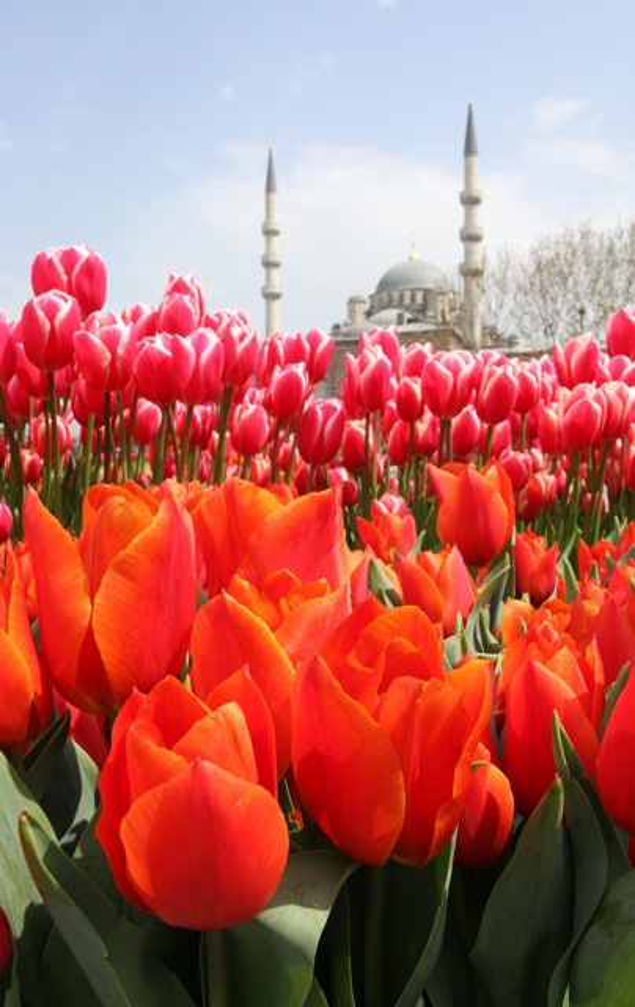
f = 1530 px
What is the longest dimension of the red tulip at x=187, y=811 in cm? Answer: 7.3 cm.
What does the orange tulip at x=387, y=735 measure across in cm? Answer: 5.5 cm.
Measured side to side, is the red tulip at x=187, y=811 larger than 4 cm? (Y/N) Answer: Y.
What's the z-distance of the tulip petal at x=346, y=768 from the camera in cm? Answer: 45.1 cm.
Find the distance between the red tulip at x=187, y=811 and the camera. I need it in cm. Answer: 44.9 cm.
